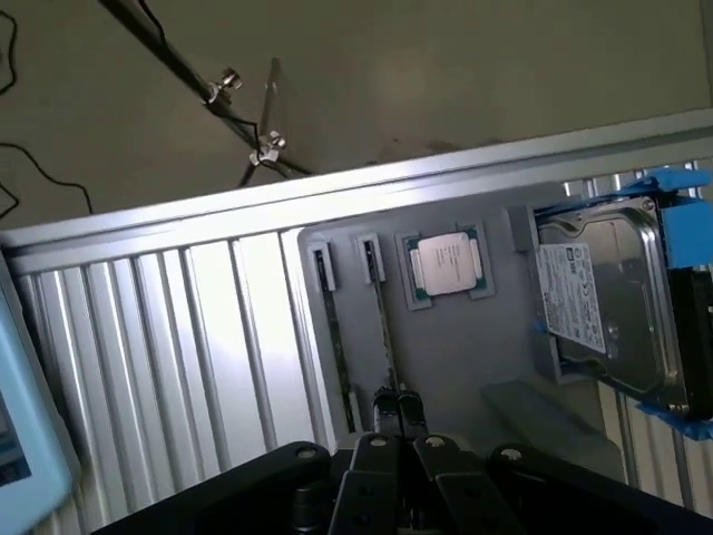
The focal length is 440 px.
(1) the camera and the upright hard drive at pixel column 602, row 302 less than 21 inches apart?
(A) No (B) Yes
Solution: (B) Yes
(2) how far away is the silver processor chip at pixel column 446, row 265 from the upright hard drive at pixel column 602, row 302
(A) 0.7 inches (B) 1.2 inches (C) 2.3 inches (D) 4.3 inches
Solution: (D) 4.3 inches
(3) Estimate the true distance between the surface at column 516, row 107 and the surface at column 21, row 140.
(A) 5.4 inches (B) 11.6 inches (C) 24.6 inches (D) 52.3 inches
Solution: (D) 52.3 inches
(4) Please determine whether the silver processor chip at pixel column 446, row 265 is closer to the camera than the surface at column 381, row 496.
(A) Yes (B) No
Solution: (B) No
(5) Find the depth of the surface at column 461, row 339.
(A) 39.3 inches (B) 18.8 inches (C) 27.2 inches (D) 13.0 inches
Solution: (D) 13.0 inches
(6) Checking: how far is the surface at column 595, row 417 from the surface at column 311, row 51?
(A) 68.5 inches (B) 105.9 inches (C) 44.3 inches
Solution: (C) 44.3 inches
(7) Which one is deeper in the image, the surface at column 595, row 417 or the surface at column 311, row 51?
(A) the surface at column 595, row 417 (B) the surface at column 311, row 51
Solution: (B) the surface at column 311, row 51
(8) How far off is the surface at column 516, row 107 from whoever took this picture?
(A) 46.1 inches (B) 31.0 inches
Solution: (A) 46.1 inches
